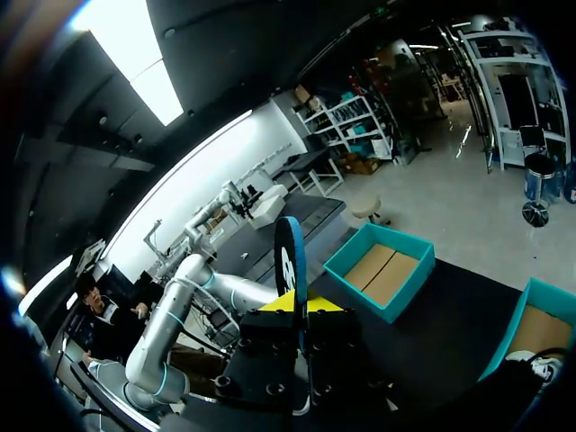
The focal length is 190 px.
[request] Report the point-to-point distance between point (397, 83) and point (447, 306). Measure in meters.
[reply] 5.70
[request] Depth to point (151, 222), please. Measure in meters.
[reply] 3.69
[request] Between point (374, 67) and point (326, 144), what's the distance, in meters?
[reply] 2.48
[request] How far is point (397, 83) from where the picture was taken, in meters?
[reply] 3.72
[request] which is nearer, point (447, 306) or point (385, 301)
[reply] point (447, 306)
